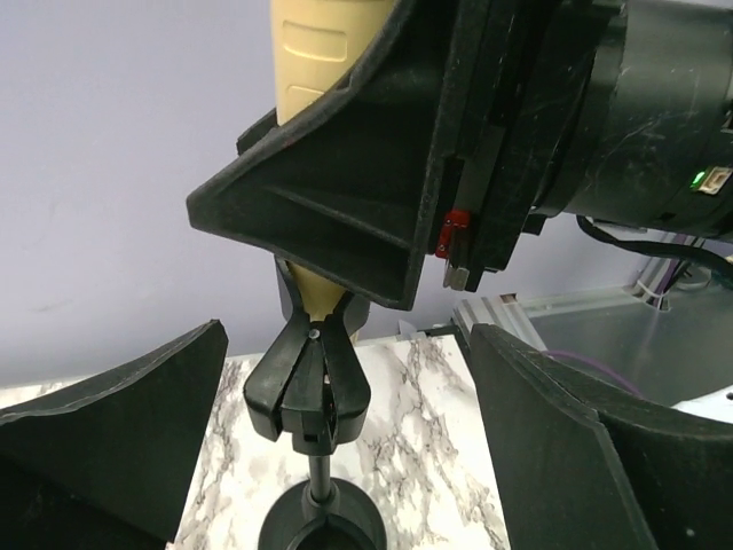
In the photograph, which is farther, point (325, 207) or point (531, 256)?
point (531, 256)

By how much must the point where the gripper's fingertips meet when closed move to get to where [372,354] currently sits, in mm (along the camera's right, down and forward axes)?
(10, 72, 402)

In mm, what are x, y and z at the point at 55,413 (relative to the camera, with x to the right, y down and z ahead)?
(-54, 23, 76)

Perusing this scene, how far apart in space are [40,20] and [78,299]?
272 millimetres

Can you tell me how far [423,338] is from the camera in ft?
1.892

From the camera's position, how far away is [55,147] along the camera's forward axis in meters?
0.370

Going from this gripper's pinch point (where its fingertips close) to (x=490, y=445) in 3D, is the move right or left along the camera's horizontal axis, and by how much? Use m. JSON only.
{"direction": "right", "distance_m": 0.041}

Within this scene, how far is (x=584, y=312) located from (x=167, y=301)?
0.547 meters

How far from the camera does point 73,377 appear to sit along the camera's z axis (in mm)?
506

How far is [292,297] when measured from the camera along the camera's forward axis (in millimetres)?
166

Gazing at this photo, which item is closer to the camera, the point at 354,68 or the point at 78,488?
the point at 78,488

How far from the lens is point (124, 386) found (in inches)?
3.57

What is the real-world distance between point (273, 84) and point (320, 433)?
0.318 meters

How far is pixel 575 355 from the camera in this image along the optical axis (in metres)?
0.569

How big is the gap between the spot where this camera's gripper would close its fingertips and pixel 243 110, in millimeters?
303

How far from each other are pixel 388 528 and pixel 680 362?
1.428 ft

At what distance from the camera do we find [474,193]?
0.120 meters

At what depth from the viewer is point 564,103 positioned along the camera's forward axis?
8.9 cm

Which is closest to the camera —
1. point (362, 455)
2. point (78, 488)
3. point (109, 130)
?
point (78, 488)

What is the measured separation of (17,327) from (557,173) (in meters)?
0.573

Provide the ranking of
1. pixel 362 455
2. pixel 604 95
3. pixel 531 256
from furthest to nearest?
pixel 531 256
pixel 362 455
pixel 604 95

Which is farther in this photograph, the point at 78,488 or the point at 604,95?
the point at 604,95

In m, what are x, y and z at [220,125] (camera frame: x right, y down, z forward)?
(-0.129, -0.135, 0.387)

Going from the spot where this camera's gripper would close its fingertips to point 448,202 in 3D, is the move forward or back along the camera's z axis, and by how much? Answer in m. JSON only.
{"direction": "back", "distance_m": 0.031}

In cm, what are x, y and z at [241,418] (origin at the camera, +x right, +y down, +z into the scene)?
(-13.7, 14.7, 47.6)

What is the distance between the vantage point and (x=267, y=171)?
12.7cm

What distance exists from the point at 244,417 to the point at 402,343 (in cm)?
20.9
